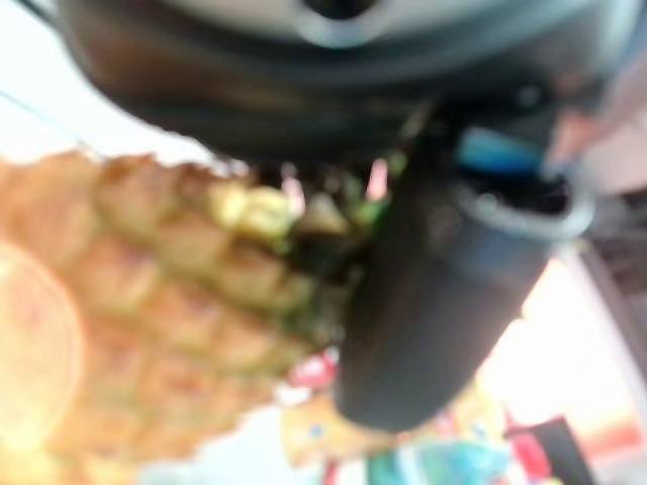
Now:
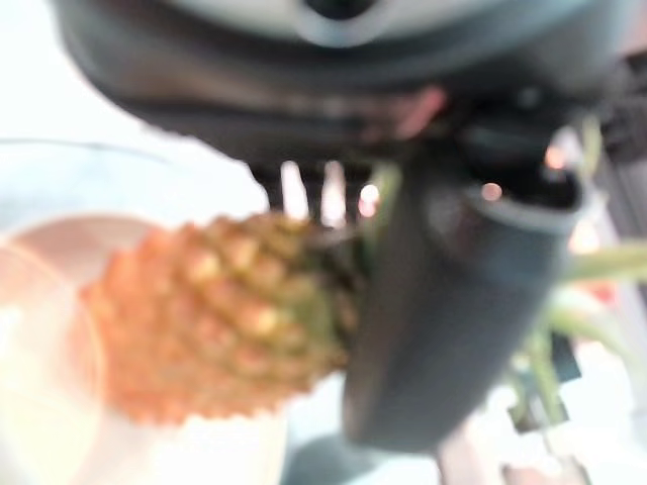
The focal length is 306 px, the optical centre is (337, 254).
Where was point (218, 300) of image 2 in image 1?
moved
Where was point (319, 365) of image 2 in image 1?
moved
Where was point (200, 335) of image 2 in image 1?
moved
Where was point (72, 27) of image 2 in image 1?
on the gripper
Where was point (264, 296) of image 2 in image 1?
moved
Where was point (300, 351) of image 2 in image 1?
moved
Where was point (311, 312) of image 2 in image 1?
moved
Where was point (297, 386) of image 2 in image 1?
moved
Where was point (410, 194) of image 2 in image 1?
on the gripper
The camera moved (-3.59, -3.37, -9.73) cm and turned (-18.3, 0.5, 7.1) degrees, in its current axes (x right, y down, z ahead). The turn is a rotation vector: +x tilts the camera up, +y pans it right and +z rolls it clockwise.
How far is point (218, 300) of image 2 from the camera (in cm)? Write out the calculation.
In image 1: it moved, so can't triangulate
Depth ≈ 9.1 cm
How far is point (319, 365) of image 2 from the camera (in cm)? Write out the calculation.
In image 1: it moved, so can't triangulate
Depth ≈ 9.5 cm
